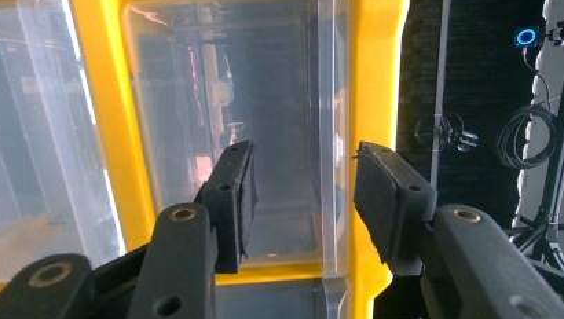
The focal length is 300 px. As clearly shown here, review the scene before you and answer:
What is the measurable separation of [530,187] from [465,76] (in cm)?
105.5

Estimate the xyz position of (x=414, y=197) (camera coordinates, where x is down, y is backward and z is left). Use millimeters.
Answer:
(9, -72, -32)

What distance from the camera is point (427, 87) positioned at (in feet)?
6.584

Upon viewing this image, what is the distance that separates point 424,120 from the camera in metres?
2.058

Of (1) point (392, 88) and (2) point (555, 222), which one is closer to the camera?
(1) point (392, 88)

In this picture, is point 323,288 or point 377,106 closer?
point 377,106

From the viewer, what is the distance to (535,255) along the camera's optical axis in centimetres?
132.1

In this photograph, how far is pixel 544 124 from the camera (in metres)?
1.213

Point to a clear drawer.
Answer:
[266, 96]

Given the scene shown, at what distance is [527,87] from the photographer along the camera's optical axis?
200.7 centimetres

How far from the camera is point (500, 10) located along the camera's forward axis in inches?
74.67

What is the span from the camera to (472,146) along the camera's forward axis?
1985 mm

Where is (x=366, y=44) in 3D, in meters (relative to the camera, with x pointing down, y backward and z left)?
(-0.040, -0.103, -0.029)

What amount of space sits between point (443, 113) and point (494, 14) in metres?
0.685

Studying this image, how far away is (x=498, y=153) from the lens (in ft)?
3.824

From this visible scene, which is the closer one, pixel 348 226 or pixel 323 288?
pixel 348 226

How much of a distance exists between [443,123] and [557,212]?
36.52 inches

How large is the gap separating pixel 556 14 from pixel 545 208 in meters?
1.578
